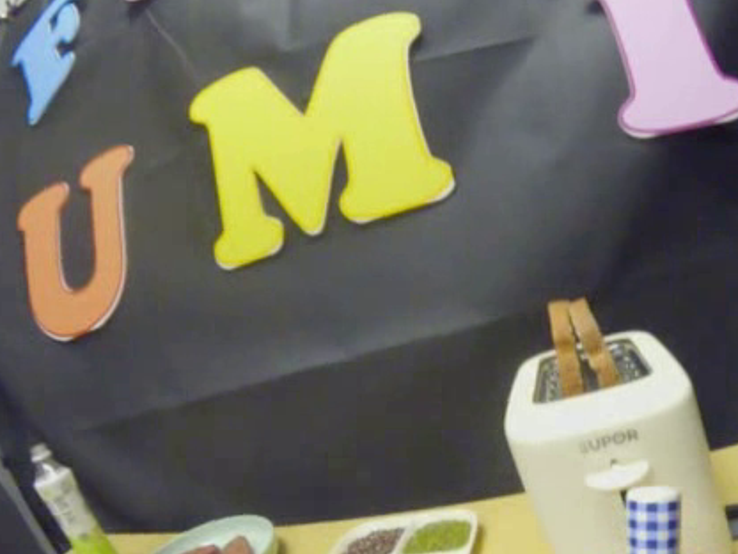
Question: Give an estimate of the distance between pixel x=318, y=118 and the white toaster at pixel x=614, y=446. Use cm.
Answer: 60.7cm

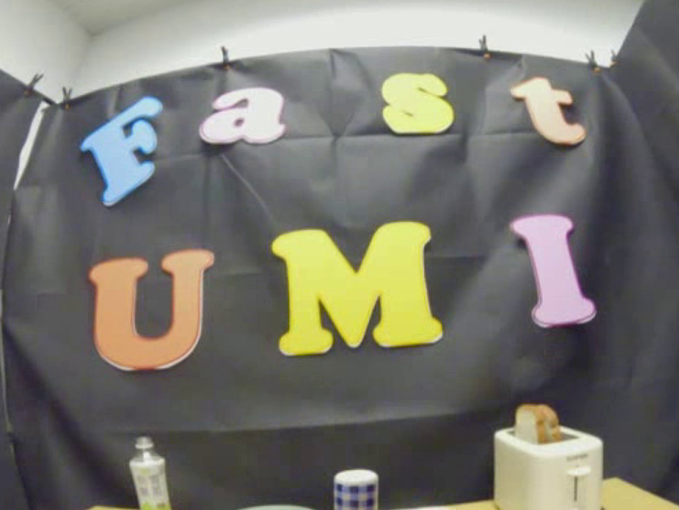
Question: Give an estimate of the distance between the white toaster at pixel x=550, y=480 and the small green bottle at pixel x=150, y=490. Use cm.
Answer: 59.9cm

